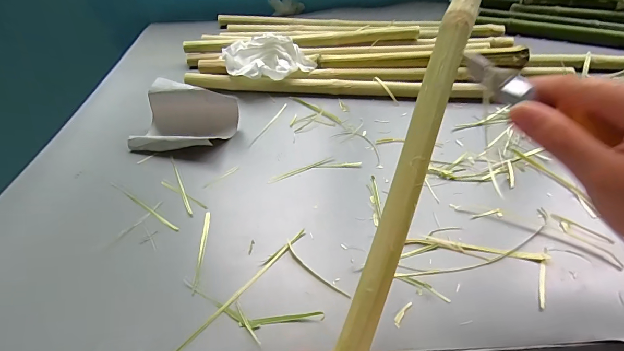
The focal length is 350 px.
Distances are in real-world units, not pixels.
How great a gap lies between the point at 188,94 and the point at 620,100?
40.2 cm

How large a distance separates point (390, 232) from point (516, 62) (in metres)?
0.42

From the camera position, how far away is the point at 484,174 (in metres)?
0.38

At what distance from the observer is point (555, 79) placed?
213mm

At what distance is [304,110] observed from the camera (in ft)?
1.56

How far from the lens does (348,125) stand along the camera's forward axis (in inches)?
17.83

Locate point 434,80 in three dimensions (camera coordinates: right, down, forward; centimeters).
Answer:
(7.6, -5.9, 21.7)

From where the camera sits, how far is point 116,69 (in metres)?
0.55

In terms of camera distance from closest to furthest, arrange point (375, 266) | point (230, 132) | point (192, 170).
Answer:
point (375, 266) < point (192, 170) < point (230, 132)

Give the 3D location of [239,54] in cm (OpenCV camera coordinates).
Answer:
(-10.5, -17.4, 50.7)

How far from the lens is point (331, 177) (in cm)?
38.8

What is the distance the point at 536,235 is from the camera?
1.063ft

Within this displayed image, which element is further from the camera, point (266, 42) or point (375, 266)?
point (266, 42)

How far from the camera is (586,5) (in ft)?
1.99

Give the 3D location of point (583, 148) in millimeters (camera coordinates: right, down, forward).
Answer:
(150, -15, 195)

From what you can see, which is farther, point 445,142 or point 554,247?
point 445,142

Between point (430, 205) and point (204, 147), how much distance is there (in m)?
0.27

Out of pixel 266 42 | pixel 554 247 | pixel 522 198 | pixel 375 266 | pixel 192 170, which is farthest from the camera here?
pixel 266 42

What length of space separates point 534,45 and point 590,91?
1.638ft

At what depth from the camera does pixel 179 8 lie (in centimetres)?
74.8

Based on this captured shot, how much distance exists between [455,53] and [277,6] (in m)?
0.58

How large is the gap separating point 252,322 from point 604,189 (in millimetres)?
245

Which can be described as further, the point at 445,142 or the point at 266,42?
the point at 266,42
